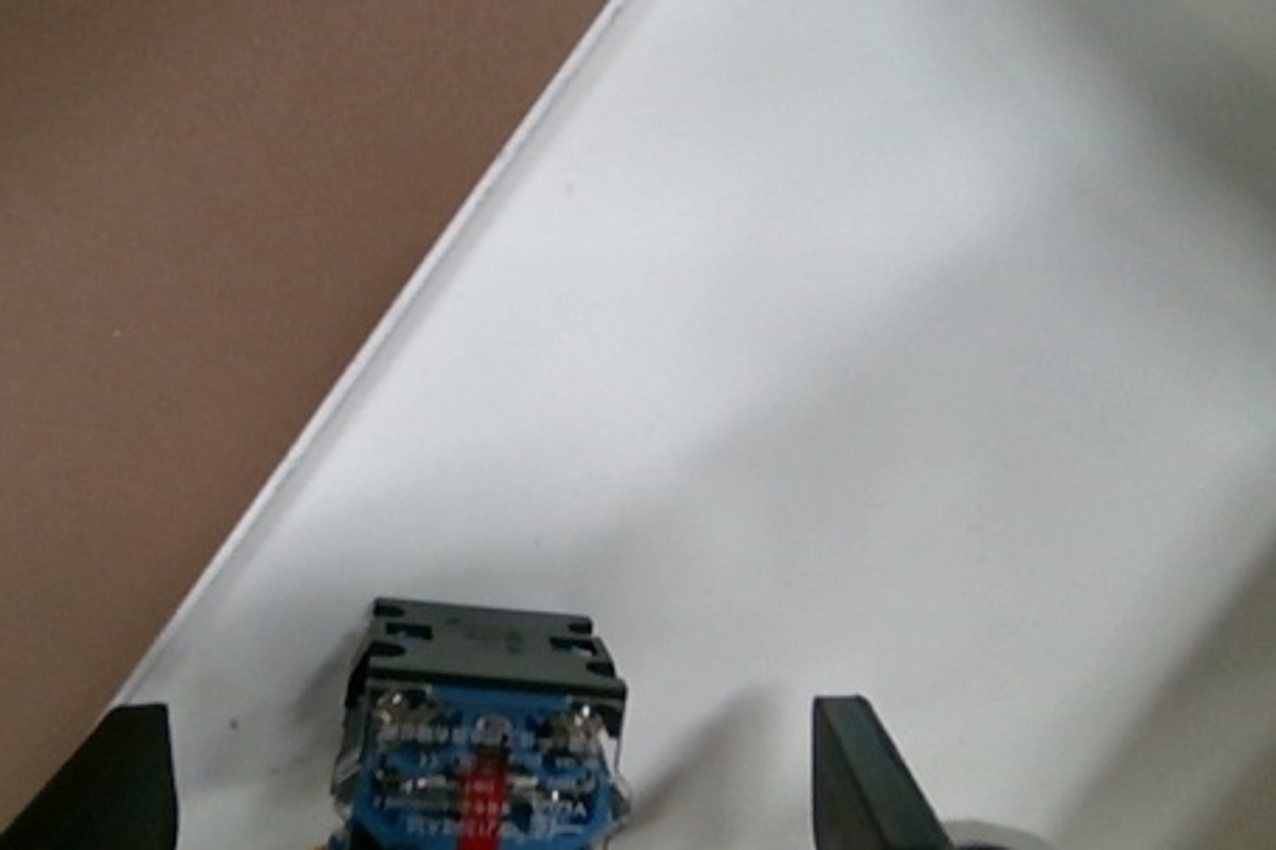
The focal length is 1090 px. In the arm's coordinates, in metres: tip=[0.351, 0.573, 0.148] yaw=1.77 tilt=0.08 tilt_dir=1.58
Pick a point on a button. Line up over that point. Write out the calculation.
Button: at (472, 795)
Going straight down, the gripper lands at: (492, 719)
Offset right in the image ~ -0.004 m
Offset up in the image ~ 0.007 m, after correcting for the viewing angle (in raw pixels, the point is below the landing spot)
Image right, in the arm's axes = (cos(yaw), sin(yaw)) = (cos(1.77), sin(1.77)) = (-0.198, 0.980)
Image up, in the arm's axes = (-sin(yaw), cos(yaw)) = (-0.980, -0.198)
Move = offset right * image right + offset up * image up = -0.004 * (-0.198, 0.980) + 0.007 * (-0.980, -0.198) = (-0.006, -0.005) m
Target = tip + move = (0.351, 0.573) + (-0.006, -0.005) = (0.345, 0.568) m
Distance to move = sqrt((-0.006)**2 + (-0.005)**2) = 0.008 m
Already lined up (within 0.02 m)? 0.008 < 0.02, so yes
